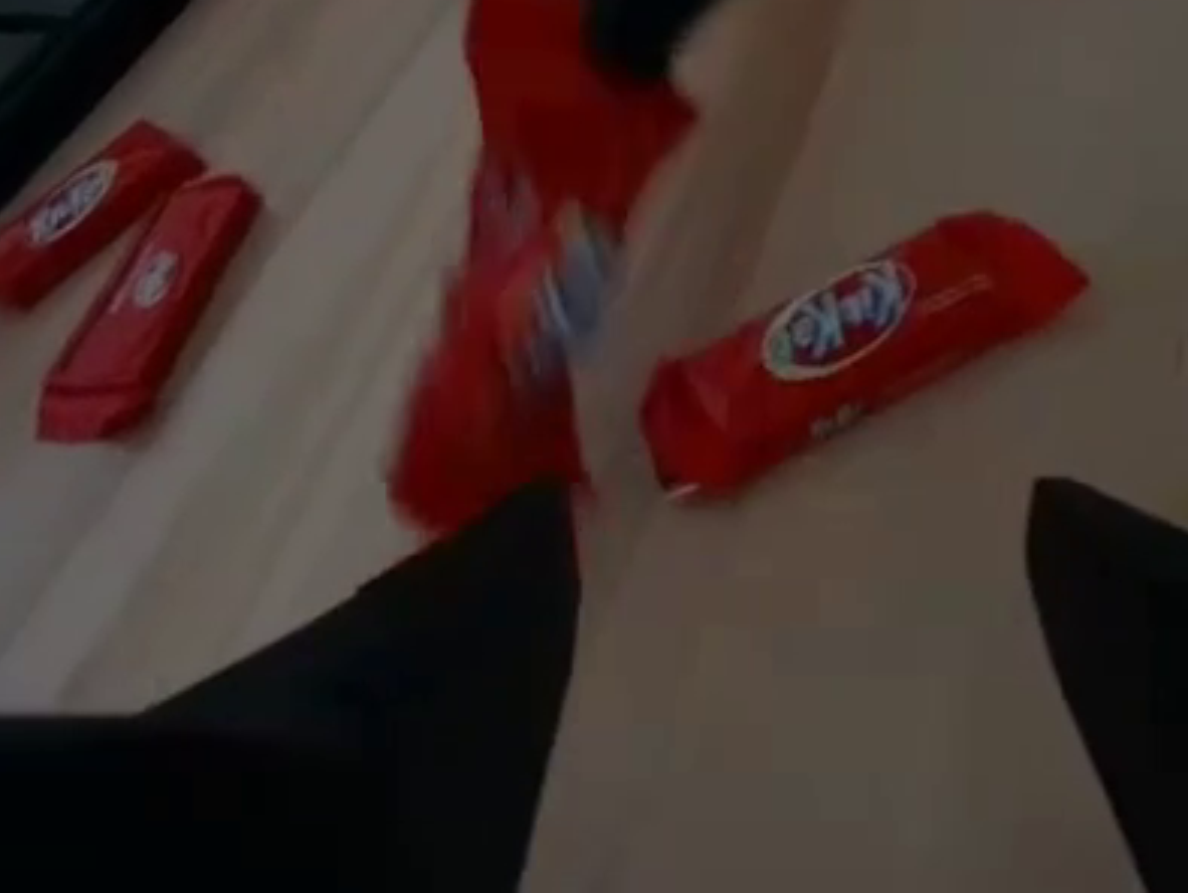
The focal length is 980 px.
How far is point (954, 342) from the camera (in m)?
0.197
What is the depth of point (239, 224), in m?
0.285
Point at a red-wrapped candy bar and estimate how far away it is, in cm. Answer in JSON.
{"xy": [143, 167], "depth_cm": 30.5}
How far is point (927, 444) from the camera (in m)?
0.192
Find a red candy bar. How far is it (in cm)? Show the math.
Location: (975, 285)
Opposite edges: (652, 450), (1052, 244)
Apparent span = √((1052 − 652)² + (450 − 244)²) = 450 px
True span ≈ 9.3 cm
Depth = focal length × true span ÷ apparent span = 980 × 9.3 ÷ 450 = 20.3 cm
